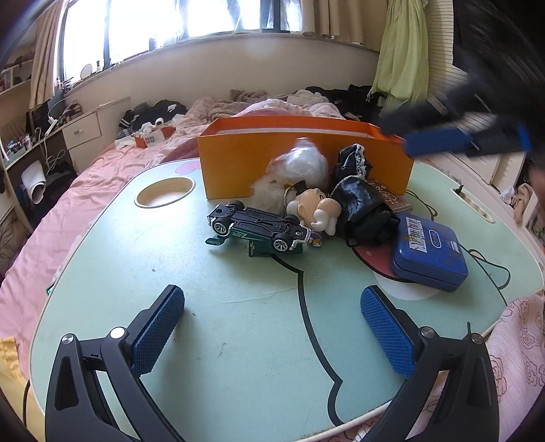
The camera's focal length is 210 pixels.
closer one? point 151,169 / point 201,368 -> point 201,368
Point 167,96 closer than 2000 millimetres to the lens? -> yes
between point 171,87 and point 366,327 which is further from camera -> point 171,87
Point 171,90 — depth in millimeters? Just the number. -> 1079
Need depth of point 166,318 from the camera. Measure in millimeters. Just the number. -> 84
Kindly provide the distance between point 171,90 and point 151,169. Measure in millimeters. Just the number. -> 1246
